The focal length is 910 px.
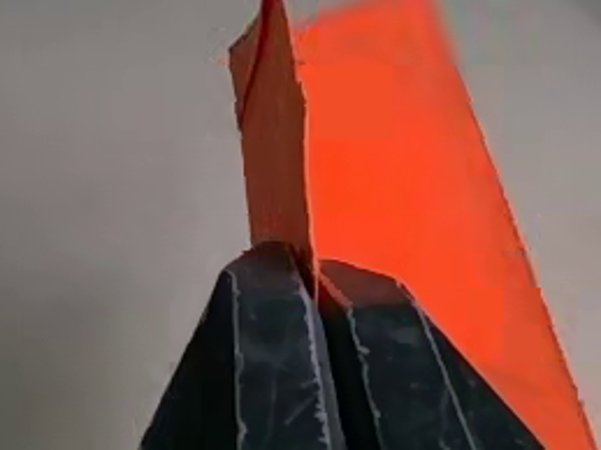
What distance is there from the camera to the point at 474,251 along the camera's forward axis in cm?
14.0

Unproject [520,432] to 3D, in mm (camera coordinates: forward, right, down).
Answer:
(70, 16, 15)

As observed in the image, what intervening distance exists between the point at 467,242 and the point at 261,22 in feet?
0.172

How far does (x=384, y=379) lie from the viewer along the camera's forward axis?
0.233ft

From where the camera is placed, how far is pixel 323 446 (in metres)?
0.065

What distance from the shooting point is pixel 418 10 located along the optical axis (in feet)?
0.565

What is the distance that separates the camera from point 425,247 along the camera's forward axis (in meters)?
0.138

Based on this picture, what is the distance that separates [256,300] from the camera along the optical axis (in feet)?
0.256

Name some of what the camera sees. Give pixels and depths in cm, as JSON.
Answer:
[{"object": "paper", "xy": [397, 177], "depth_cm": 14.6}]

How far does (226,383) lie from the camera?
69 millimetres

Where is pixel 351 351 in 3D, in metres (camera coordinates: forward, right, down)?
(0.074, 0.004, 0.010)

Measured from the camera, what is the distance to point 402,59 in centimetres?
16.3
